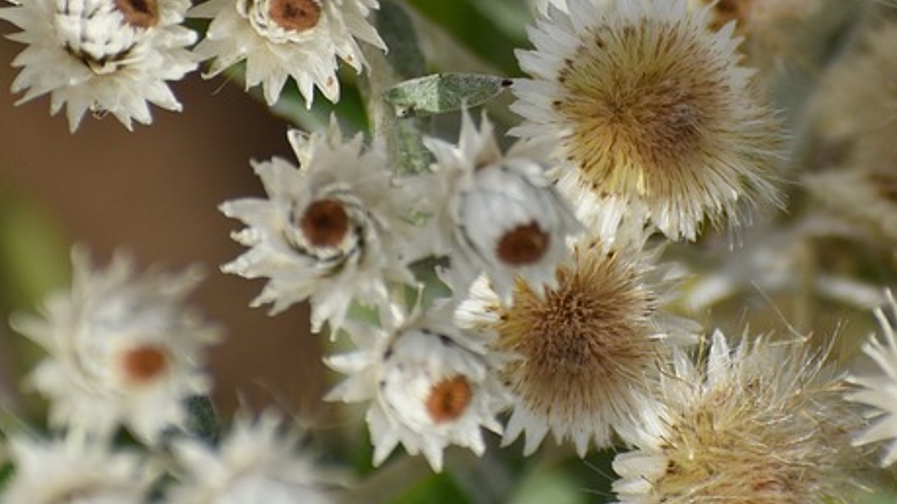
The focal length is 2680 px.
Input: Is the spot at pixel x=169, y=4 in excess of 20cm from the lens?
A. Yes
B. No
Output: B
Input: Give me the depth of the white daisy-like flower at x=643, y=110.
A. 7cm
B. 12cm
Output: B
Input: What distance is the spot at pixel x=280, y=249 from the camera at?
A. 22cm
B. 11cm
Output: B
